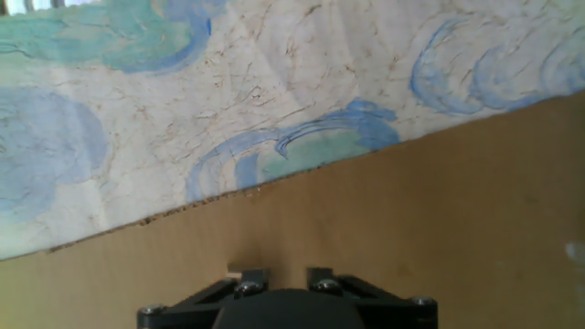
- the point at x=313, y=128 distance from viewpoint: 13.8 inches
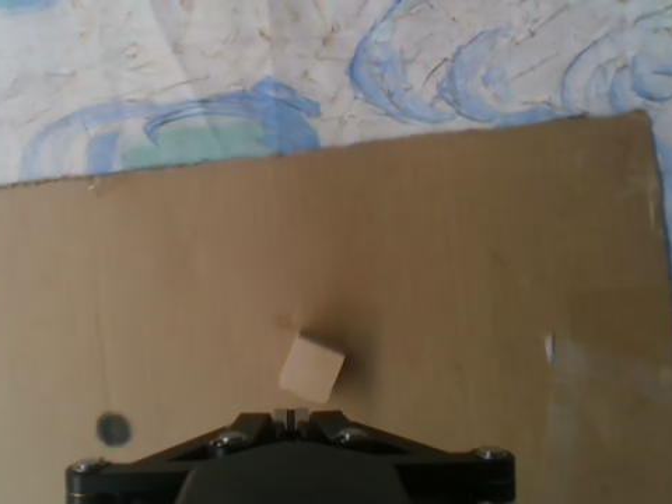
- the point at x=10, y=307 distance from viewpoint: 15.1 inches
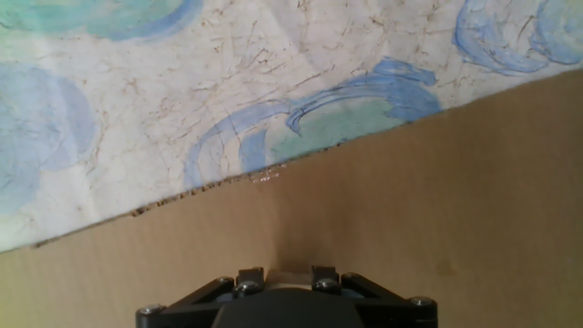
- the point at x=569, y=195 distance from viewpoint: 11.6 inches
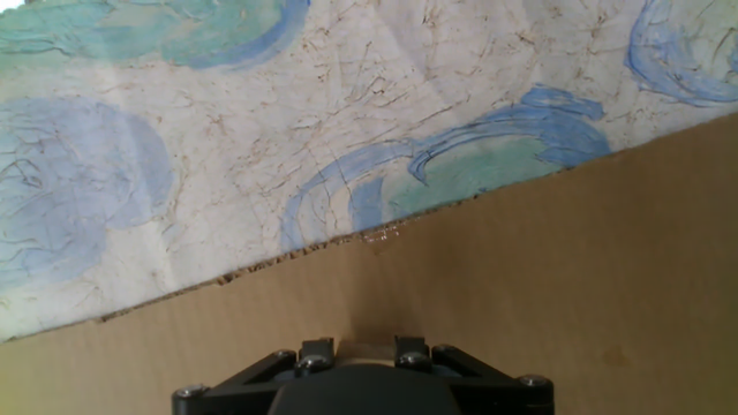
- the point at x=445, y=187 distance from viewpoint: 11.3 inches
